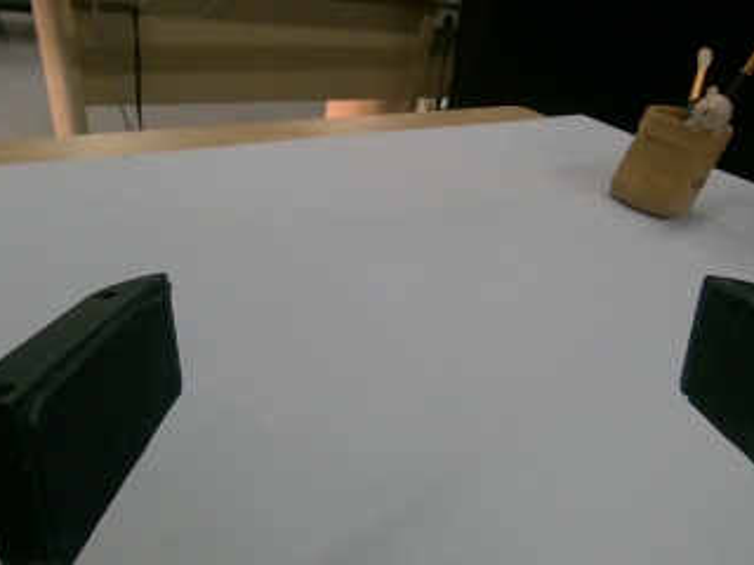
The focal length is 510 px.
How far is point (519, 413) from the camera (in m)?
0.22
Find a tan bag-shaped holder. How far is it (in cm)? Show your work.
Pixel: (670, 158)
Edge pixels: (644, 210), (686, 126)
Apparent size = √((686 - 644)² + (210 - 126)²) = 94 px
Physical size ≈ 7.2 cm
Distance = focal length · physical size / apparent size = 510 · 7.2 / 94 = 39.1 cm
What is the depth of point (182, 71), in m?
1.46
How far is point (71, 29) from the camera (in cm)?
125.2
